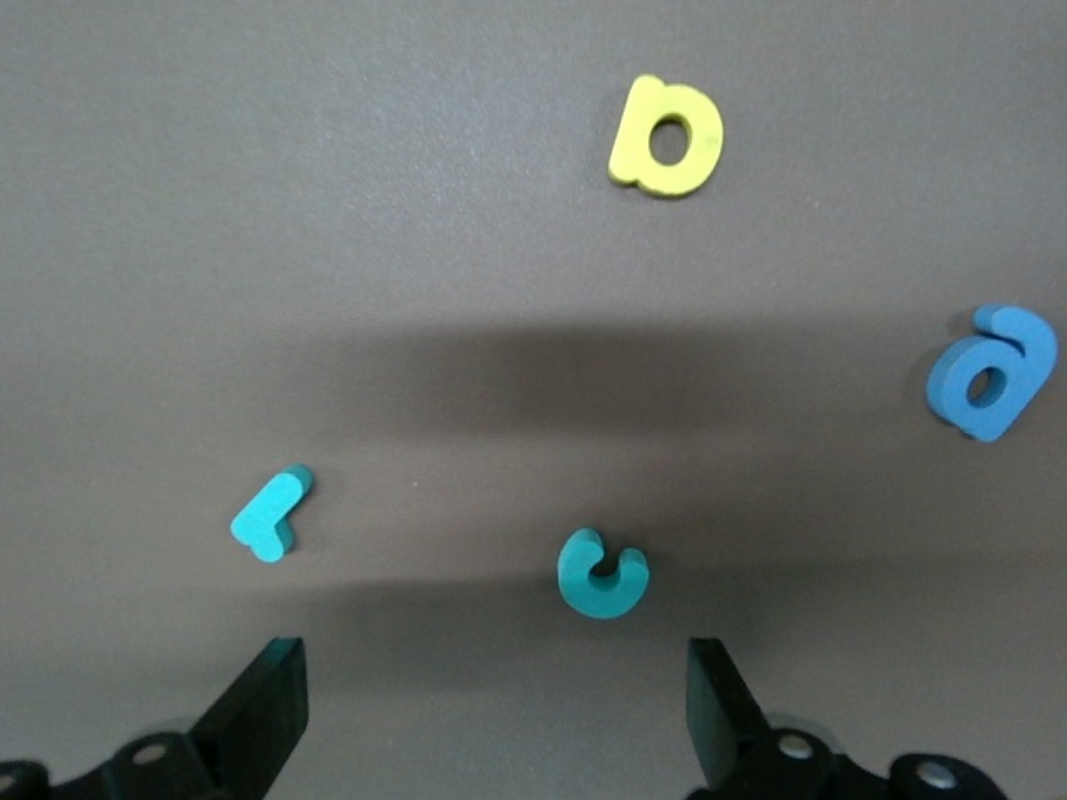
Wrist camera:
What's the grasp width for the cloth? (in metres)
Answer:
I'd need a view that shows the cloth, and this one doesn't.
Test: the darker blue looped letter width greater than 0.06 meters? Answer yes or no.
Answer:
no
